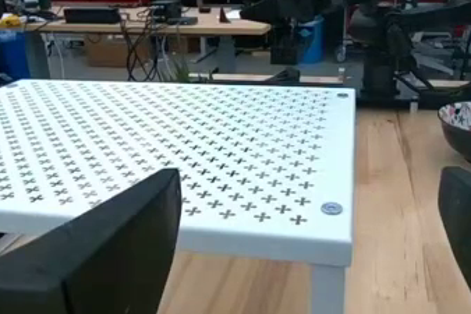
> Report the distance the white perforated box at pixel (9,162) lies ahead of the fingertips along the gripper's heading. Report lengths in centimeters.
Roughly 13.5cm
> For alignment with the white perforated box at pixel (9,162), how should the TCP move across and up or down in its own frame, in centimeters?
16.3cm to the left, then 5.9cm down
